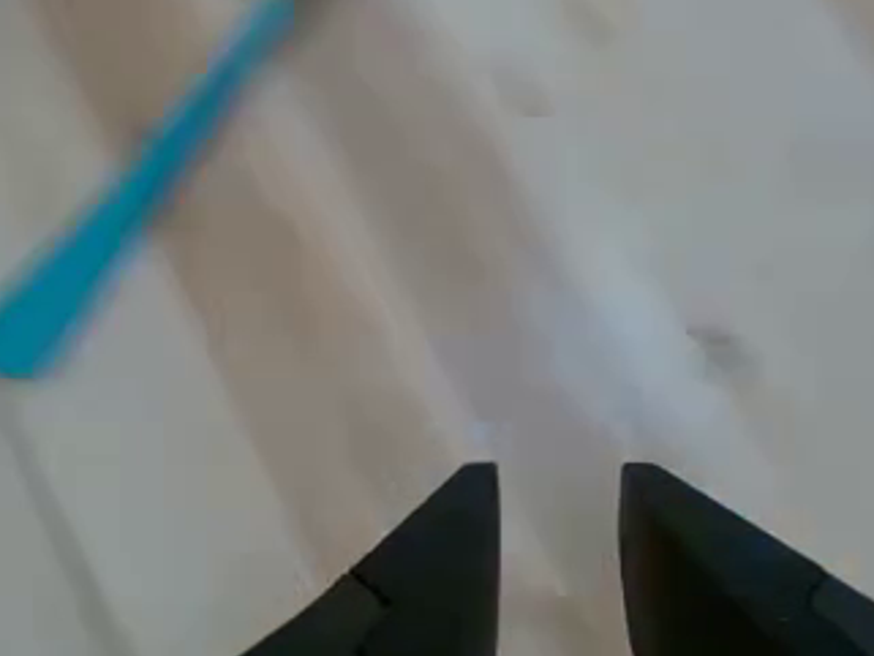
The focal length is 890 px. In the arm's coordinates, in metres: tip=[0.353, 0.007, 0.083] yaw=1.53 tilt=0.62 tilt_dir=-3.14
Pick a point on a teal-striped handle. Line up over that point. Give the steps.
Teal-striped handle: at (23, 330)
Spot straight below the gripper: (545, 536)
Offset right in the image ≈ -0.120 m
Offset up in the image ≈ 0.045 m
Image right, in the arm's axes = (cos(yaw), sin(yaw)) = (cos(1.53), sin(1.53)) = (0.041, 0.999)
Image up, in the arm's axes = (-sin(yaw), cos(yaw)) = (-0.999, 0.041)
Move = offset right * image right + offset up * image up = -0.120 * (0.041, 0.999) + 0.045 * (-0.999, 0.041) = (-0.050, -0.118) m
Target = tip + move = (0.353, 0.007) + (-0.050, -0.118) = (0.303, -0.111) m
Length of the move = sqrt((-0.050)^2 + (-0.118)^2) = 0.128 m
Lined up to begin with (within 0.02 m)? 0.128 >= 0.02, so no
